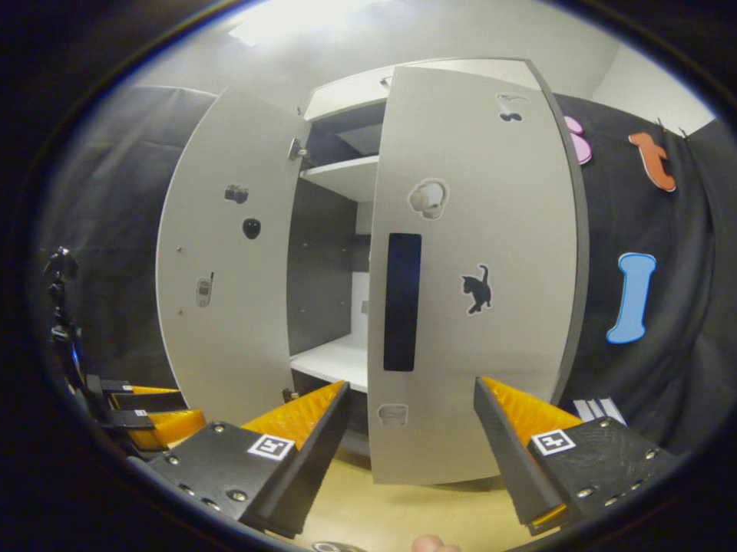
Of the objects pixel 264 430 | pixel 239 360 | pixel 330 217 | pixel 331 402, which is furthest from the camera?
pixel 330 217

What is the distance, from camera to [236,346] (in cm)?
38.6

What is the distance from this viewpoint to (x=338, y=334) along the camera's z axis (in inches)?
27.00

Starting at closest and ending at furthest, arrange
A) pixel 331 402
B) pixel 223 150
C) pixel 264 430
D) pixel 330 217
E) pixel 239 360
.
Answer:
pixel 264 430
pixel 331 402
pixel 223 150
pixel 239 360
pixel 330 217

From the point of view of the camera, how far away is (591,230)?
45.6 centimetres

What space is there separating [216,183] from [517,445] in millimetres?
479

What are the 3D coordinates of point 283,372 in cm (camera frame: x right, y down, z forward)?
(-19.8, 23.9, 48.5)

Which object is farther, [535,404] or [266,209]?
[266,209]

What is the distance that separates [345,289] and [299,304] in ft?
0.600

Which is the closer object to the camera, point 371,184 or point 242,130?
point 242,130

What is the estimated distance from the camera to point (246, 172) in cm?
37.2

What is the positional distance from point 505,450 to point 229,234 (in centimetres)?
45.3

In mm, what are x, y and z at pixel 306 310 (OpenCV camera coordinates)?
(-150, 93, 567)

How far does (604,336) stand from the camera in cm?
43.5

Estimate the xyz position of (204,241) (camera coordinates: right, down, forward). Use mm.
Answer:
(-267, -63, 325)

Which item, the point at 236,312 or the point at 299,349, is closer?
the point at 236,312

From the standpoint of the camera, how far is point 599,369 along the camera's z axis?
43.2 centimetres

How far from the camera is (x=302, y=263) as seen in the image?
54.2cm

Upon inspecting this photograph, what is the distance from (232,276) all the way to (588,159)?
980 mm

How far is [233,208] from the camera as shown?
36.5 centimetres

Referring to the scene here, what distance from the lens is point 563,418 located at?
66 mm

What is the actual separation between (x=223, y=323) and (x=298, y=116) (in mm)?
516

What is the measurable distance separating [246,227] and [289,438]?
40.8 cm
